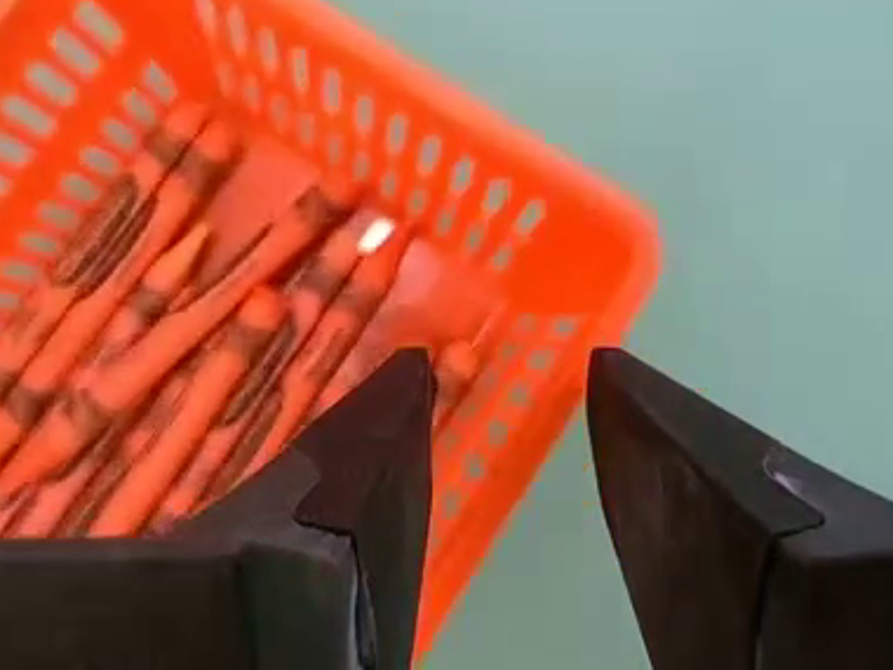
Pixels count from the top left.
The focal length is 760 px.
Q: Would a 3 centimetres advance of the TCP along its approach vector fall short of the orange tray located at (137,15)? (Y/N)
A: Y
Q: Estimate depth: the orange-red crayon located at (90,257). Round it.
A: 16 centimetres
Q: what in-plane offset gets the end effector aligned with the orange-red crayon located at (90,257) in the wrist cam view
Round it.
A: left by 8 centimetres and up by 0 centimetres
Q: You're looking through the wrist camera. How would you move to aim straight at the orange tray located at (137,15)? Round it.
A: left by 7 centimetres and up by 5 centimetres
